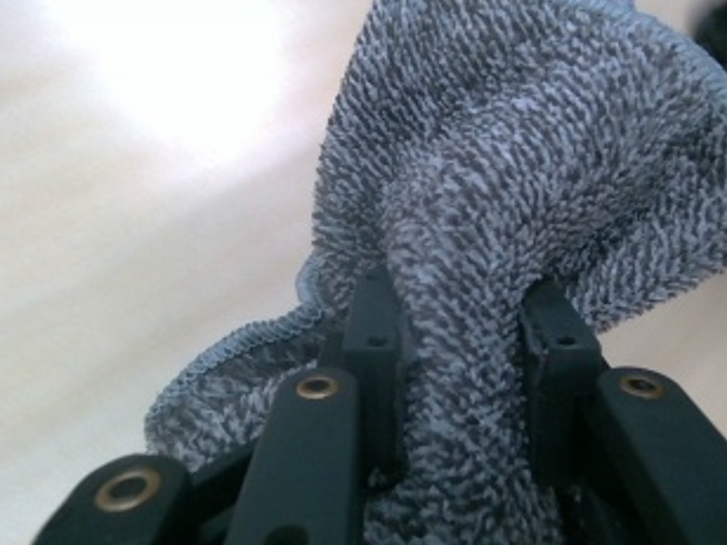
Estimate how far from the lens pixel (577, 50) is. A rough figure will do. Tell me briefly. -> 9 cm, roughly.
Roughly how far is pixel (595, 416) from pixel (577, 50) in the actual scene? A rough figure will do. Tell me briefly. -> Straight line: 6 cm.
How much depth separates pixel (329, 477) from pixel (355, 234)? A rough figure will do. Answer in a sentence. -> Pixel (355, 234) is 7 cm farther back.
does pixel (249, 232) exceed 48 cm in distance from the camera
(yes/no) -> no
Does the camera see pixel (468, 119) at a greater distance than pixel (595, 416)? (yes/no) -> yes
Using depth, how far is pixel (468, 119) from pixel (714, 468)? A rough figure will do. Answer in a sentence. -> I get 7 cm.
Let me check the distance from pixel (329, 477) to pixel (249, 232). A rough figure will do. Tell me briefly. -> Approximately 19 cm.
